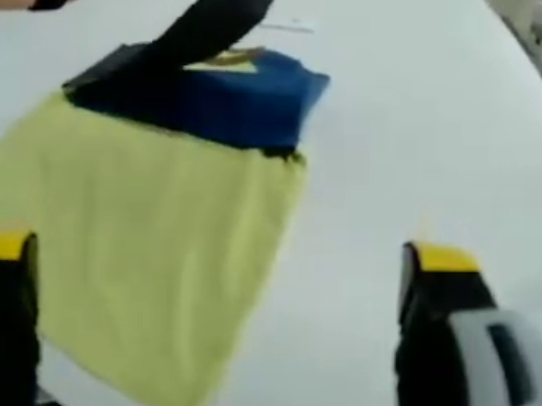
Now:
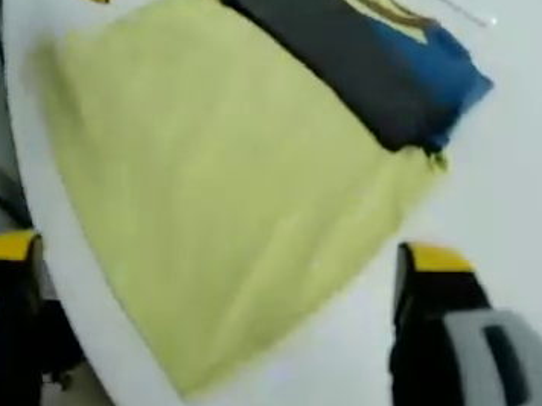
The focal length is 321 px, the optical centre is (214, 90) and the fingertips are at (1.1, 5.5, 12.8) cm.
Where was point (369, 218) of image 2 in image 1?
[253, 228]
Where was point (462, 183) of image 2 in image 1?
[325, 169]
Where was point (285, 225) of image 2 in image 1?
[189, 257]
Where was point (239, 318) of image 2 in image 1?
[189, 340]
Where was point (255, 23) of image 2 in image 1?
[106, 112]
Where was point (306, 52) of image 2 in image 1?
[158, 116]
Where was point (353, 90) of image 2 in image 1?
[207, 131]
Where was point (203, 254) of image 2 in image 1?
[135, 306]
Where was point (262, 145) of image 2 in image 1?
[146, 204]
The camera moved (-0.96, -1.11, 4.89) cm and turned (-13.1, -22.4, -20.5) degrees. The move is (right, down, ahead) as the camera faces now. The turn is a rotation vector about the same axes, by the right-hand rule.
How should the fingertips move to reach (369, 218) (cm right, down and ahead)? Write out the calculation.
Match in image 1: (253, 228)
Lens distortion: too large to triangulate
Depth by eye: about 18.1 cm
Right of the camera: about 10.1 cm
Down from the camera: about 8.4 cm
From the fingertips = (right, down, depth) - fingertips = (10.1, 8.4, 18.1) - (1.1, 5.5, 12.8) = (9.0, 2.9, 5.3) cm
Would the fingertips close on that exact spot? no
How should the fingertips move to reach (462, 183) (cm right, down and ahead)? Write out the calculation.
Match in image 1: (325, 169)
Lens distortion: too large to triangulate
Depth by eye: about 18.4 cm
Right of the camera: about 18.9 cm
Down from the camera: about 7.1 cm
From the fingertips = (right, down, depth) - fingertips = (18.9, 7.1, 18.4) - (1.1, 5.5, 12.8) = (17.8, 1.6, 5.6) cm
Would the fingertips close on that exact spot? no
